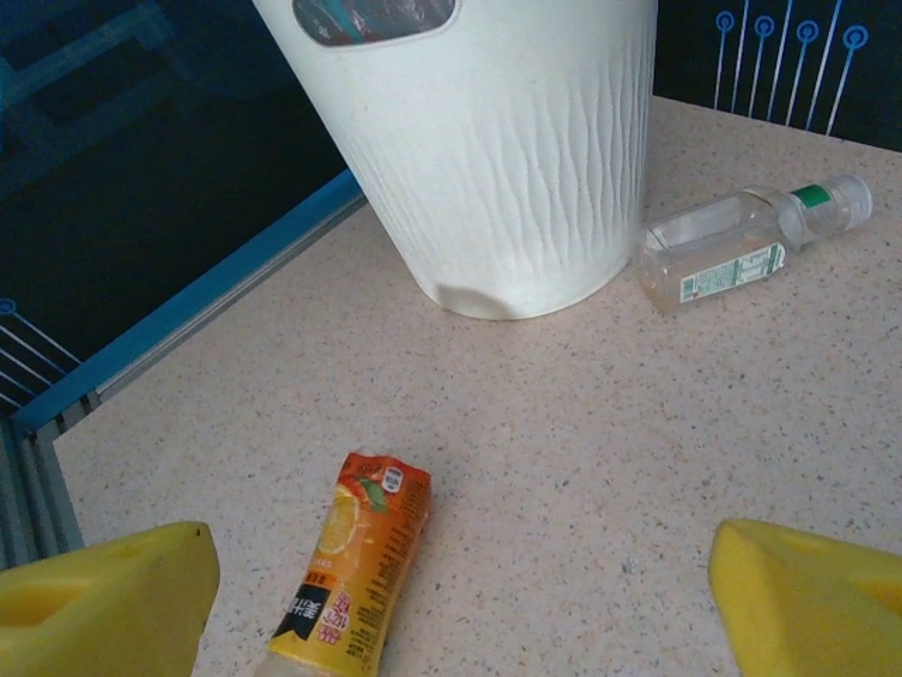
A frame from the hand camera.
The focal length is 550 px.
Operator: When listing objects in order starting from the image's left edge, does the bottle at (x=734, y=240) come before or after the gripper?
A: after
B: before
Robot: A
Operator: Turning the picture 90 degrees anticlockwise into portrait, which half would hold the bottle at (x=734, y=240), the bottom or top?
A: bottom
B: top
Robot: B
